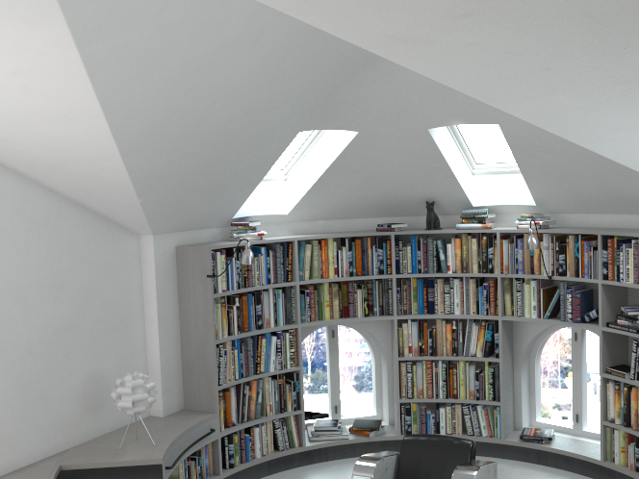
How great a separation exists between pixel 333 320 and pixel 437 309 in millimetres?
967

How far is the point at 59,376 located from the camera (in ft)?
19.8

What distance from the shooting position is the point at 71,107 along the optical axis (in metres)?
4.48

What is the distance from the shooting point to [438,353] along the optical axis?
778 cm

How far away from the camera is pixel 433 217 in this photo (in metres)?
7.70

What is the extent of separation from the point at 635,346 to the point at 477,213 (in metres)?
1.76

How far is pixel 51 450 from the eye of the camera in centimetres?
598

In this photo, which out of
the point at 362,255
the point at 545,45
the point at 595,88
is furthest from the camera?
the point at 362,255

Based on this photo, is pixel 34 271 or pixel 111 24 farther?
pixel 34 271

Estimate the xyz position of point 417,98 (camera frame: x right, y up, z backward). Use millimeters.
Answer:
(736, 1063, -6454)

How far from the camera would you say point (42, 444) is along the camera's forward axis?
19.4ft

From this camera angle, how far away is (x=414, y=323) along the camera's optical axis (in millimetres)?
7778

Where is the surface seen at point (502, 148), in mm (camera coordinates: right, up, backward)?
(4381, 2173, -20486)

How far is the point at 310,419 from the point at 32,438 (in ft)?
32.8

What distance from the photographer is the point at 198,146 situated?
5622 mm

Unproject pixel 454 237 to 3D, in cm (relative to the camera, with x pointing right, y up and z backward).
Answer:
(121, 2, -767)

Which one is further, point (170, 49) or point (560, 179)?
point (560, 179)

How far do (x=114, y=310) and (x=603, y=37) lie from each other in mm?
4504

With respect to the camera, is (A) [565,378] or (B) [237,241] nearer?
(B) [237,241]

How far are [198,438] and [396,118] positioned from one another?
9.65 ft

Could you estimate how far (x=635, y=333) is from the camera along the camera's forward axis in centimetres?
656

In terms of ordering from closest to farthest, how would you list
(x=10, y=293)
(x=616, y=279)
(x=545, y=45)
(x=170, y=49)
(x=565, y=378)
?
(x=545, y=45) < (x=170, y=49) < (x=10, y=293) < (x=616, y=279) < (x=565, y=378)

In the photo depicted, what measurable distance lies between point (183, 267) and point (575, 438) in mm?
3764
